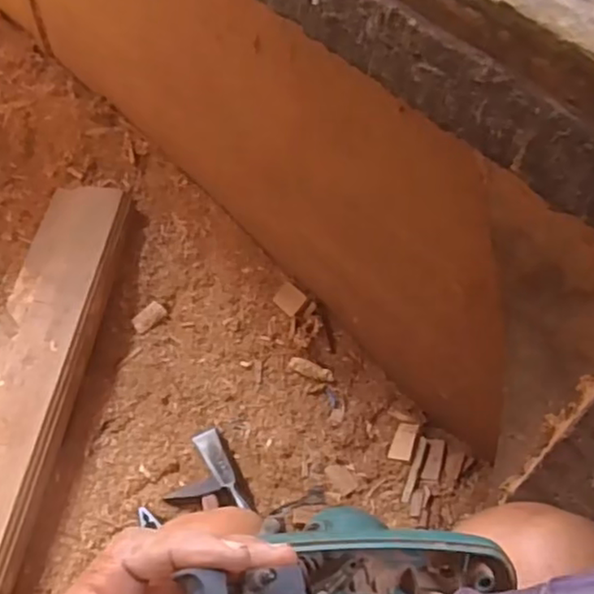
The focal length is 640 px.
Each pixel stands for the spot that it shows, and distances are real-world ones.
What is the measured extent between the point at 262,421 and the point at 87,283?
0.30 metres

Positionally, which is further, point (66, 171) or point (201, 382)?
point (66, 171)

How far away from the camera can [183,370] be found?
0.88 metres

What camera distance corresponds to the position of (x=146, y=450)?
2.671 feet

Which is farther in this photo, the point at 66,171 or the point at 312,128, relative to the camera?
the point at 66,171

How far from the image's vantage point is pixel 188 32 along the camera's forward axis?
30.50 inches

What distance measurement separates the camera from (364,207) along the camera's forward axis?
692 mm

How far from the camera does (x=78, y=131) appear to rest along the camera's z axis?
107.3 centimetres

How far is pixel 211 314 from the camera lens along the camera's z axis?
92.4 cm

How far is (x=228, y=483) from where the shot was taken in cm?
77.0

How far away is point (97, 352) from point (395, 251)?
1.478ft

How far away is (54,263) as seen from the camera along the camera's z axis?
89.7cm

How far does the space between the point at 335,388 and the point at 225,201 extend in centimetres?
32.4

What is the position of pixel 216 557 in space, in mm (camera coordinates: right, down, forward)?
(-30, 99, 240)

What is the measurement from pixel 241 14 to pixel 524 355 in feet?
1.49

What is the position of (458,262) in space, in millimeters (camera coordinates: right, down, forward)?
(162, -35, 634)

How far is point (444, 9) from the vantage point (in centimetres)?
34.5

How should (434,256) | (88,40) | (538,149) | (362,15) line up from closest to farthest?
(538,149) < (362,15) < (434,256) < (88,40)

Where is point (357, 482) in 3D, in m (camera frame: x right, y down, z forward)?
(0.077, 0.232, 0.791)

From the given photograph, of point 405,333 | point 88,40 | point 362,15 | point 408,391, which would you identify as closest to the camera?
point 362,15

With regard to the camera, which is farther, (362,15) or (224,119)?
(224,119)

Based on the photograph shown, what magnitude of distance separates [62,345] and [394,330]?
421mm

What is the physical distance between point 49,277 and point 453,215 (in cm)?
56.0
